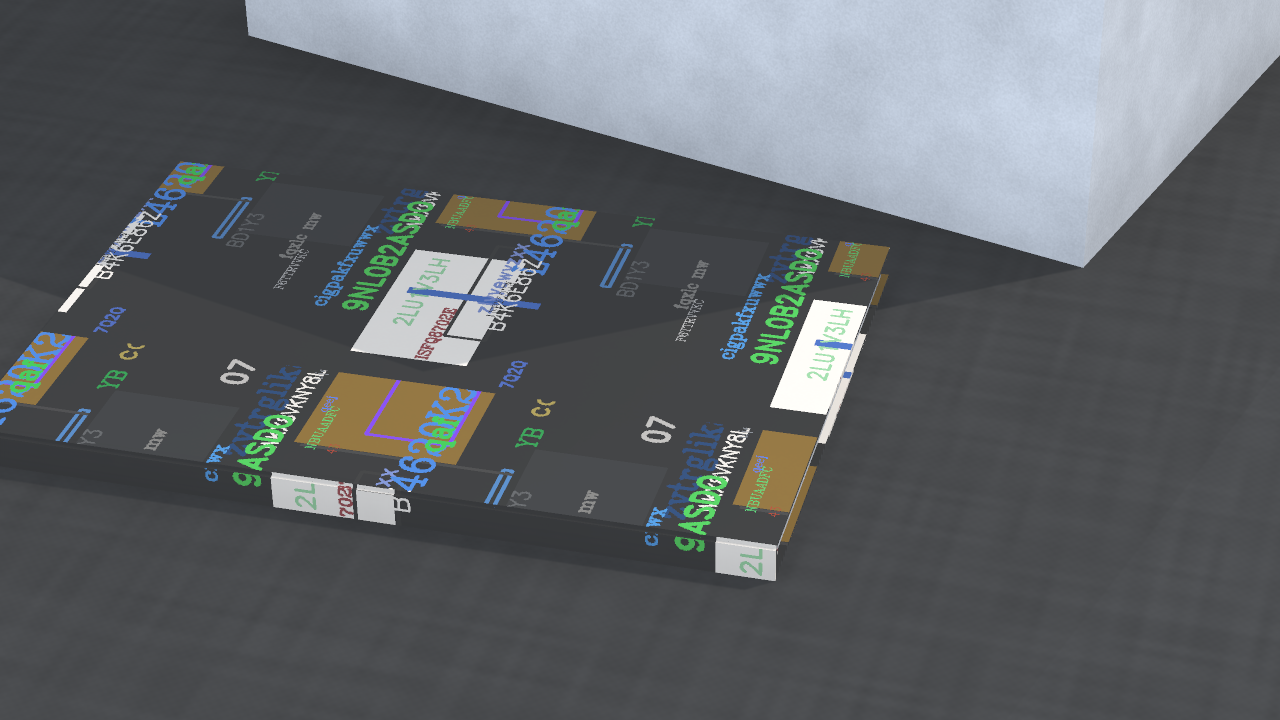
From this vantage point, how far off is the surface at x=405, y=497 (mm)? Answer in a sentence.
The depth of the surface at x=405, y=497 is 726 mm.
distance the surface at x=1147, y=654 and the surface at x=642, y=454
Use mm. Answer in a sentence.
The surface at x=1147, y=654 and the surface at x=642, y=454 sit about 138 mm from each other.
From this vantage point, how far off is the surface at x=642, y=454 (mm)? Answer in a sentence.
From where the picture was taken, the surface at x=642, y=454 is about 739 mm away.
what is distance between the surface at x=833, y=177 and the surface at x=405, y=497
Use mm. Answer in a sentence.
The surface at x=833, y=177 and the surface at x=405, y=497 are 201 mm apart.
